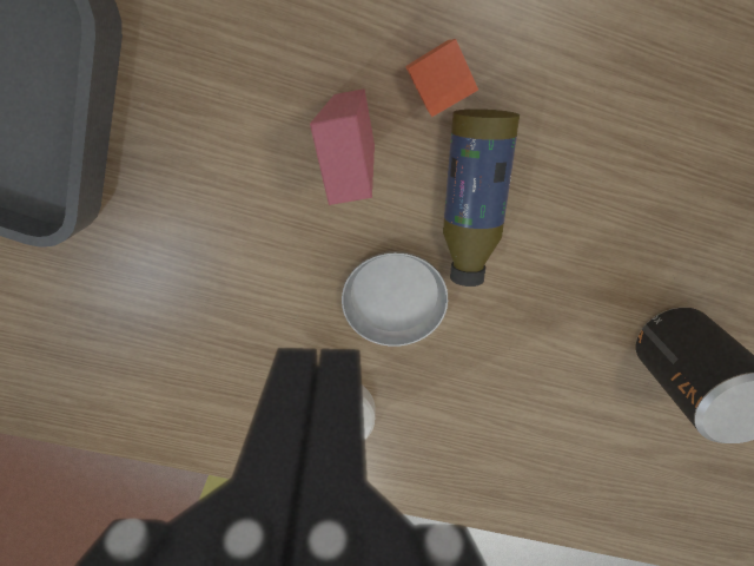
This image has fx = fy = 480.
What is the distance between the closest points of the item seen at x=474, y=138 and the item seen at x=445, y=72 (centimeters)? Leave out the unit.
0.7
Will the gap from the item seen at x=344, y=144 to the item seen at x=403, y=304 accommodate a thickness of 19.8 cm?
no
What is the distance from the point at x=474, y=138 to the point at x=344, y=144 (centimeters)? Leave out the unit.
13.6
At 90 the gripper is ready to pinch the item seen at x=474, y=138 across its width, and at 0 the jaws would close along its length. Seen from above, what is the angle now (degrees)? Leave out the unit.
89
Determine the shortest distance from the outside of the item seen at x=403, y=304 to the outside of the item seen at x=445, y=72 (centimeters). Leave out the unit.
11.8
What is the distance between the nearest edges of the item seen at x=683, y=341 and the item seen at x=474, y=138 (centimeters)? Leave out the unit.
17.8
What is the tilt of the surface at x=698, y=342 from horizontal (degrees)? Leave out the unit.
90
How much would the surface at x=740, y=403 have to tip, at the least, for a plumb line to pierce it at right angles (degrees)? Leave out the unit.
0
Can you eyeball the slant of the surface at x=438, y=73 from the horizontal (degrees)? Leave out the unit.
0
